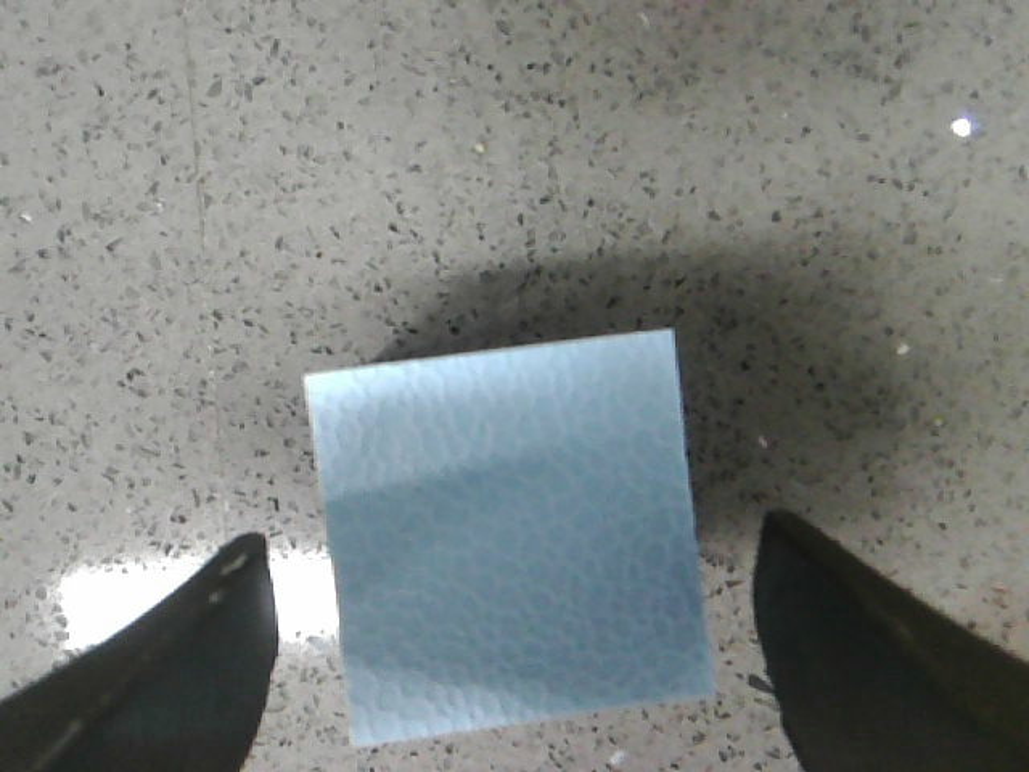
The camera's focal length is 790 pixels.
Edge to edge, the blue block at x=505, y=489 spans 58 millimetres.
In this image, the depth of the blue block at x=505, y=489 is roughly 128 millimetres.
